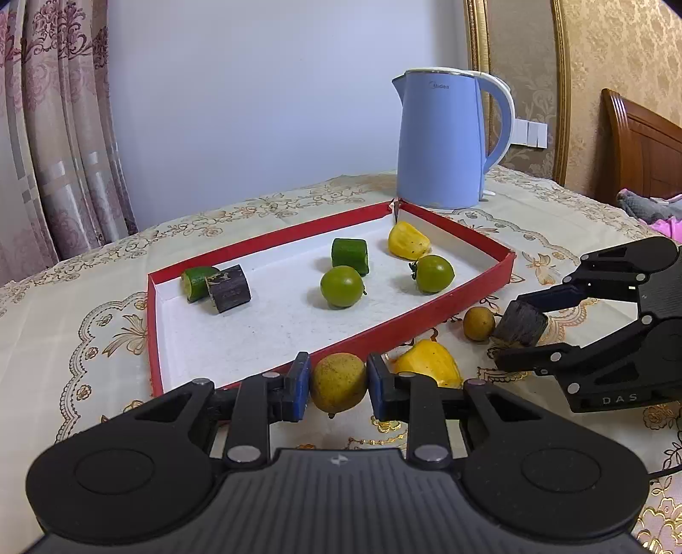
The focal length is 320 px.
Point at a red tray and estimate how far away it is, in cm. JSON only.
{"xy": [431, 318], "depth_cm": 22.8}
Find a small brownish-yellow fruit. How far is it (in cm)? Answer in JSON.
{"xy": [478, 324], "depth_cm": 22.2}
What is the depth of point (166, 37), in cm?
74.7
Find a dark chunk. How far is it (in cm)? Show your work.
Location: (228, 289)
Edge pixels: (221, 270), (235, 307)
Apparent size = √((235 − 221)² + (307 − 270)²) = 40 px
Actual size ≈ 3.4 cm
Depth = focal length × actual size / apparent size = 320 × 3.4 / 40 = 27.2 cm
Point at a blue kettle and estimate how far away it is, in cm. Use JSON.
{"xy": [441, 141], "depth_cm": 43.9}
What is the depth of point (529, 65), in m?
0.722
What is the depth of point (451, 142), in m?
0.439
